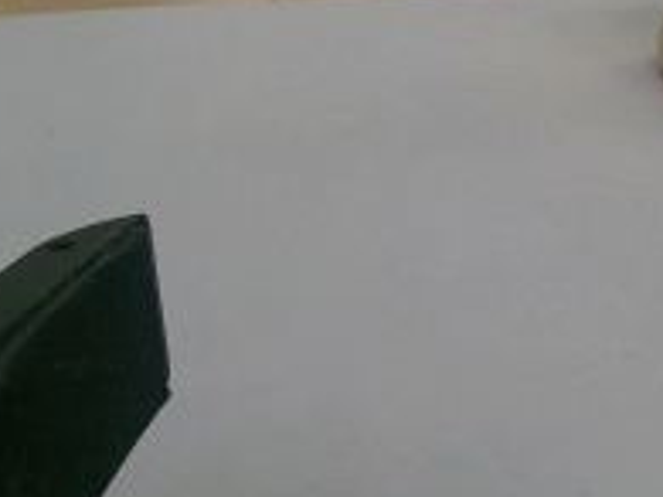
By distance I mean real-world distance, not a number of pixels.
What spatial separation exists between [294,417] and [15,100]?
0.208 metres

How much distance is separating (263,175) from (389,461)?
13.4 cm

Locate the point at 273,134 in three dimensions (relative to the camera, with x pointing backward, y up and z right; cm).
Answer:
(-30.8, 4.7, -2.2)

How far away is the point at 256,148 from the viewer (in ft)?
0.981

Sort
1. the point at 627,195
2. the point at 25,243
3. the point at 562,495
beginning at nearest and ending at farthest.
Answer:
the point at 562,495 < the point at 25,243 < the point at 627,195

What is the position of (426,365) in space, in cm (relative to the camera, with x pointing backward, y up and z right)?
(-20.5, -3.3, 2.7)

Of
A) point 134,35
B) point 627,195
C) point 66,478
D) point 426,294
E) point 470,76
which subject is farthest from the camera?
point 134,35

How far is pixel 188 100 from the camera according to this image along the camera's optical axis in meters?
0.330

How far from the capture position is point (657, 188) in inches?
10.88

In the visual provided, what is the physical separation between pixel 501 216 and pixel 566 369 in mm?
75

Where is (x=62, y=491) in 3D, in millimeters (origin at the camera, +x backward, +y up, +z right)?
(-75, -23, -25)

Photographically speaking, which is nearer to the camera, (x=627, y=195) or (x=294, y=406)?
(x=294, y=406)

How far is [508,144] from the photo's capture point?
303 millimetres

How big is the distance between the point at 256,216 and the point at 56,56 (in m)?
0.165

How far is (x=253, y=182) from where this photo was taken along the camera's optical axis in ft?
0.918

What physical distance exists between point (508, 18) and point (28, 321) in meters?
0.401

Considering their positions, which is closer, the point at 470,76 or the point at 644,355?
the point at 644,355

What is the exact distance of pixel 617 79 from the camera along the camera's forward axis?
0.356m

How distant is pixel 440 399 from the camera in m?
0.196

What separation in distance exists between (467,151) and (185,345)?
0.144 m

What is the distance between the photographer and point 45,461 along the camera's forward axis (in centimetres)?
7.2

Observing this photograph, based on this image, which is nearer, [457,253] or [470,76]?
[457,253]

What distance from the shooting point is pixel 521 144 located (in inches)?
11.94
